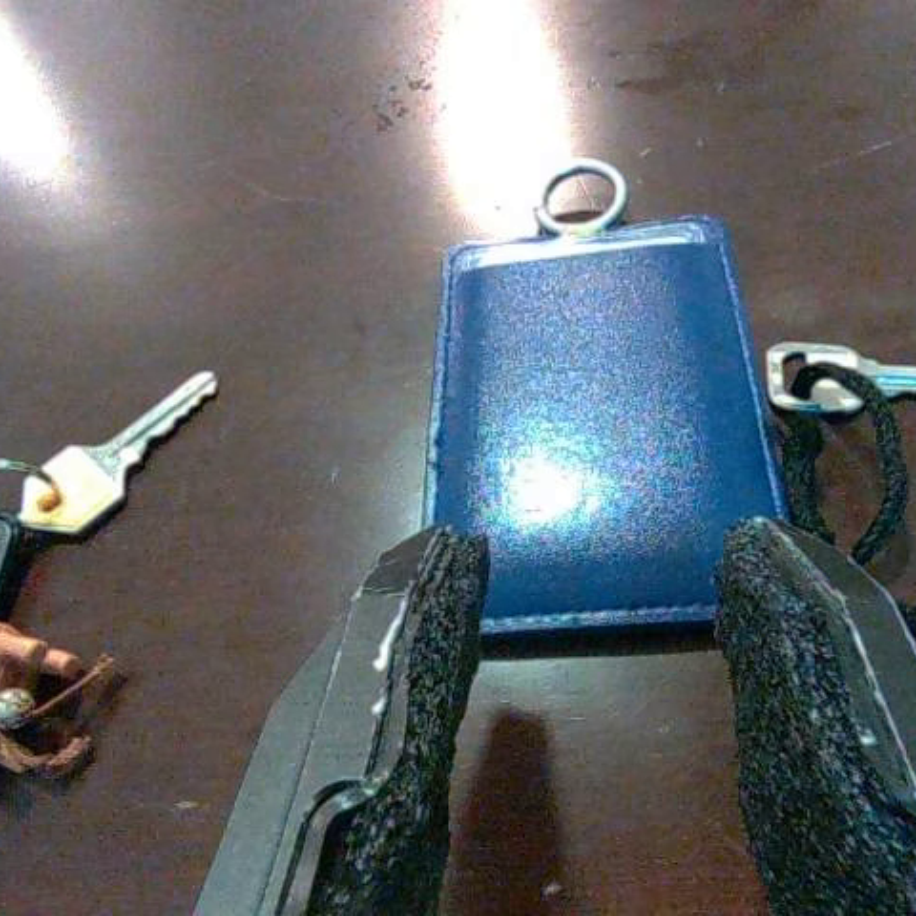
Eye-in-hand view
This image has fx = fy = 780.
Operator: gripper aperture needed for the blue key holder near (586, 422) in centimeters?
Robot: 6.7 centimeters
